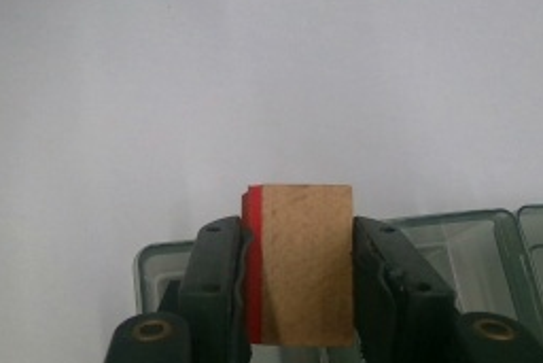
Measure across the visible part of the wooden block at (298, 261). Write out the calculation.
Actual size ≈ 3.1 cm
Edge pixels: (298, 185), (298, 344)
Size in the image = 344 − 185 = 159 px
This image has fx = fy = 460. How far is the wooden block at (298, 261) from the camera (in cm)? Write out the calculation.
Depth = focal length × actual size / size in the image = 460 × 3.1 / 159 = 9.0 cm
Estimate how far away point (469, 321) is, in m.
0.071
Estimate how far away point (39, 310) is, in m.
0.171
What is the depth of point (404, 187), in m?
0.205
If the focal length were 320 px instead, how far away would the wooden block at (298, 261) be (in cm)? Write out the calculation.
Depth = focal length × actual size / size in the image = 320 × 3.1 / 159 = 6.2 cm
